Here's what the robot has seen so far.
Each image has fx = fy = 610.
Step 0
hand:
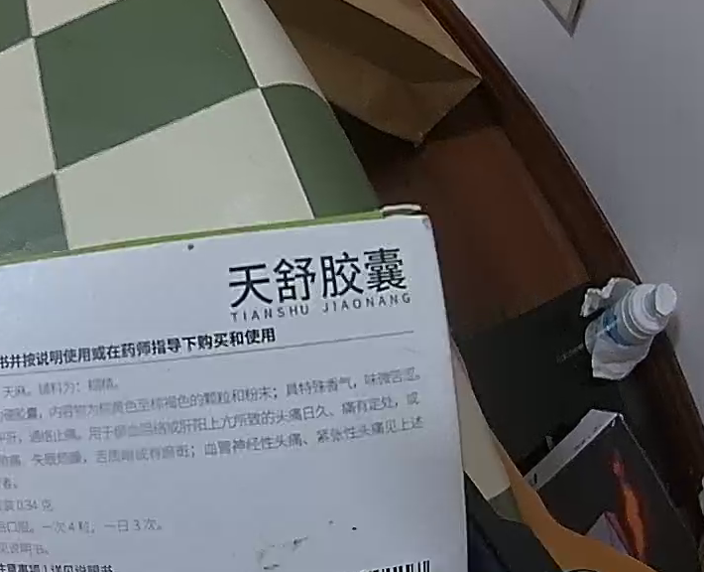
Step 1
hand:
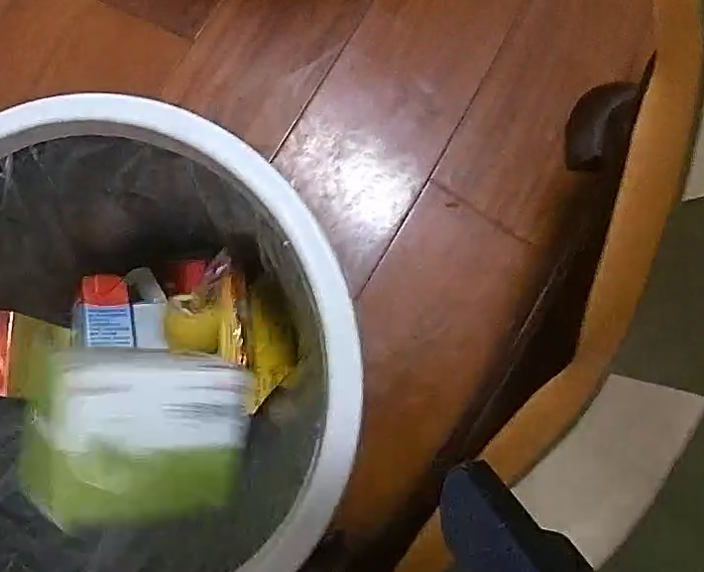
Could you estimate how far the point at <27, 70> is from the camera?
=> 517 millimeters
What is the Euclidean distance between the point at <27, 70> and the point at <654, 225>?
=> 557 millimeters
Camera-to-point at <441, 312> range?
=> 511 millimeters
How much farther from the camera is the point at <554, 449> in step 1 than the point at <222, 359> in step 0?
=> 140 millimeters
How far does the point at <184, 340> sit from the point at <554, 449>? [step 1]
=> 241 millimeters
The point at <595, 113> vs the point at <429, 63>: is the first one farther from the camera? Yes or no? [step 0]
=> No
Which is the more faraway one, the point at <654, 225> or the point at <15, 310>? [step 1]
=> The point at <15, 310>
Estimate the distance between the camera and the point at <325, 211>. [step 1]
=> 514 millimeters
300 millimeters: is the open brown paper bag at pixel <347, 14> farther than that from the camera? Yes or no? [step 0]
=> Yes
